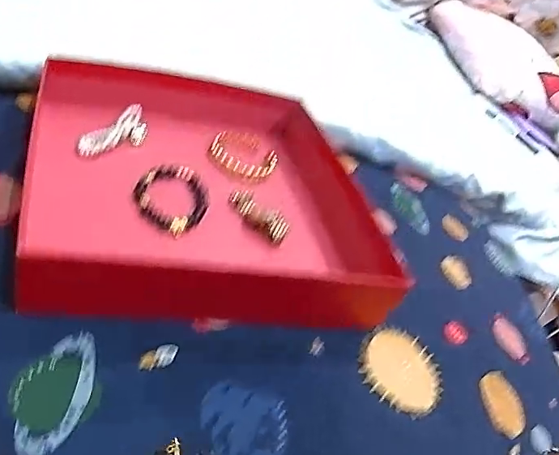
Tell me if the red tray at (184,295) is nearer to the camera than 10 cm. Write 1 for yes and 0 for no. Answer "none" if you can't see it. 0
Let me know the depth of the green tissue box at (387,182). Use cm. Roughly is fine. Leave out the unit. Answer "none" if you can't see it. none
how far away is the spot at (328,355) from the camera in this shot
Use cm. Roughly is fine. Leave out the unit. 31
Is the spot at (516,59) less than 50 cm away from where the picture was taken? Write 1 for yes and 0 for no. 0
